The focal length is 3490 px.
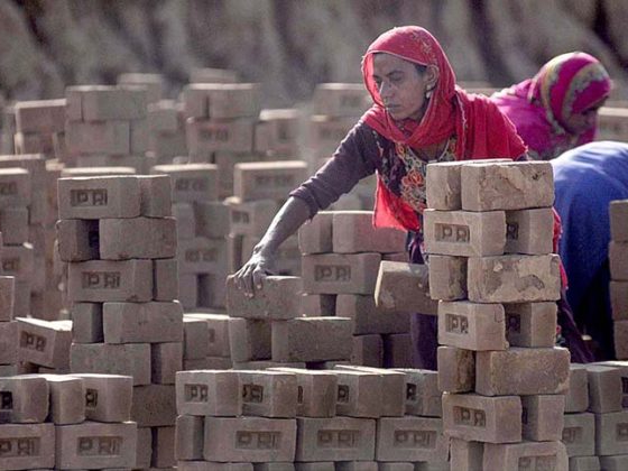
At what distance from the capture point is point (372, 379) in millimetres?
14077

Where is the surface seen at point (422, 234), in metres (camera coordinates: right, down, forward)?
(0.49, 0.00, 15.80)

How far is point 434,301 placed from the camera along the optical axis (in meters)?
15.3

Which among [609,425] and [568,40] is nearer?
[609,425]

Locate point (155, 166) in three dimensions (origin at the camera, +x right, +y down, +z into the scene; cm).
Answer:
(-115, -50, 2530)

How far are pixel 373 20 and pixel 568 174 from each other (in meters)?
30.4

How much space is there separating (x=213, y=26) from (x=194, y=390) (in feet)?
110

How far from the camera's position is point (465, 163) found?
12981 millimetres

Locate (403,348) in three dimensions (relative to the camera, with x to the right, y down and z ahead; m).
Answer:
(0.43, 0.54, 16.75)

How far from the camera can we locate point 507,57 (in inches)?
1895

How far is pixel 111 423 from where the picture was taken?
13.8 metres

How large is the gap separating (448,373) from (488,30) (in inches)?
1406

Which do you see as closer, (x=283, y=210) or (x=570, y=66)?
(x=283, y=210)

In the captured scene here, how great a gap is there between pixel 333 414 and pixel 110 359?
1698 mm

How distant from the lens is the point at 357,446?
14.2 meters

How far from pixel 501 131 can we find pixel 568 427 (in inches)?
52.4

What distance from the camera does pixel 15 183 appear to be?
64.7ft

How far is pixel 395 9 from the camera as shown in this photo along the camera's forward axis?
159 ft

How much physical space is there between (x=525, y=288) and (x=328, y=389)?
1.52 m

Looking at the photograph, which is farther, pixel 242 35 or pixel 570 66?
pixel 242 35

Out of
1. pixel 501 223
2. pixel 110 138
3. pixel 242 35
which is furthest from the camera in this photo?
pixel 242 35

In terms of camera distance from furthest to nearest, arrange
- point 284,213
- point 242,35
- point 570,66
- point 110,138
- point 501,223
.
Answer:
point 242,35 → point 110,138 → point 570,66 → point 284,213 → point 501,223

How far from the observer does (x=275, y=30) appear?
47473 mm
